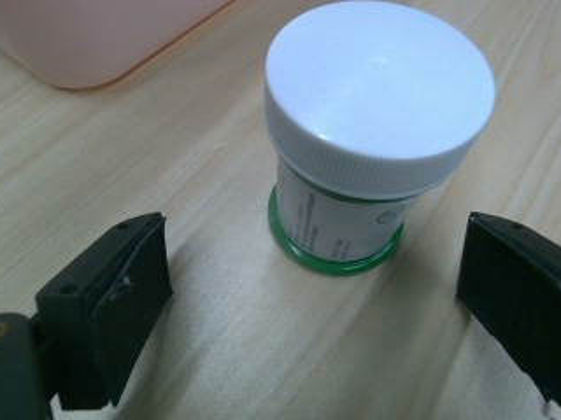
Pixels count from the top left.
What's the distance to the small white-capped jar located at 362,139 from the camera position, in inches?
Depth: 2.4 in.
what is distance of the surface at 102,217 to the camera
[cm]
11.4 cm or so.
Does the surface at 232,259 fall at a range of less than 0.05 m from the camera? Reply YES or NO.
NO
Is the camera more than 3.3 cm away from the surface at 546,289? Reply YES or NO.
YES
